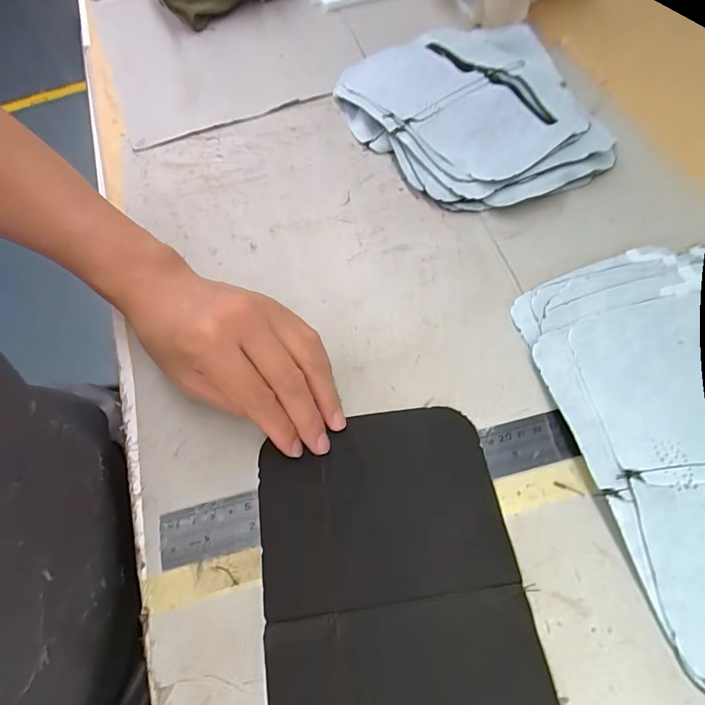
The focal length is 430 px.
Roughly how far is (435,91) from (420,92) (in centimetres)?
1.3

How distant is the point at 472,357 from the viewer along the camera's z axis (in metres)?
0.28

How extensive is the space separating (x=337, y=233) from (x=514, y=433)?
0.638ft

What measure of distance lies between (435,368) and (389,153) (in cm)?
20.9

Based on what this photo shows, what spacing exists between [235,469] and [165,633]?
0.09 metres

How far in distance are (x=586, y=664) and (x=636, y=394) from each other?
140 millimetres

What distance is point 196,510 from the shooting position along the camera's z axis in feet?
0.80

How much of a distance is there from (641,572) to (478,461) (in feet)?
0.30

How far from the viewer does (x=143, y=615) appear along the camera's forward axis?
22.1 cm

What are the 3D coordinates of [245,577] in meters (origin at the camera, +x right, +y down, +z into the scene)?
(-0.057, 0.119, 0.228)

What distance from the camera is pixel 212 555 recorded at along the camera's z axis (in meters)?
0.23

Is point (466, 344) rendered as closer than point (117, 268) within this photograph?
No

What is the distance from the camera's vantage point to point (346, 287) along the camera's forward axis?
31.3 centimetres

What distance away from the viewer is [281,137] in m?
0.39

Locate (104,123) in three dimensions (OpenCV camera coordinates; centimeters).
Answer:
(-23.8, -22.0, 41.6)

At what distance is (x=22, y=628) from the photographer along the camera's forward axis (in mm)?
170

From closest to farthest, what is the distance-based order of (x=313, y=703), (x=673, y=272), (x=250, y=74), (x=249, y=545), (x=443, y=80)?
(x=313, y=703), (x=249, y=545), (x=673, y=272), (x=443, y=80), (x=250, y=74)

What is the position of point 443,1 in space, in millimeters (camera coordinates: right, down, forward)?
(102, -395, 487)

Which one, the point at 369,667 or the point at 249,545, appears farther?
the point at 249,545

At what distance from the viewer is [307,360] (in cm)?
23.9

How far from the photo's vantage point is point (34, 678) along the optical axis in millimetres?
167

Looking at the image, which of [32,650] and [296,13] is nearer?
[32,650]

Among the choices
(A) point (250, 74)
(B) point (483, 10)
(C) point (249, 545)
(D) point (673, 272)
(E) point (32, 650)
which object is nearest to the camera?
(E) point (32, 650)
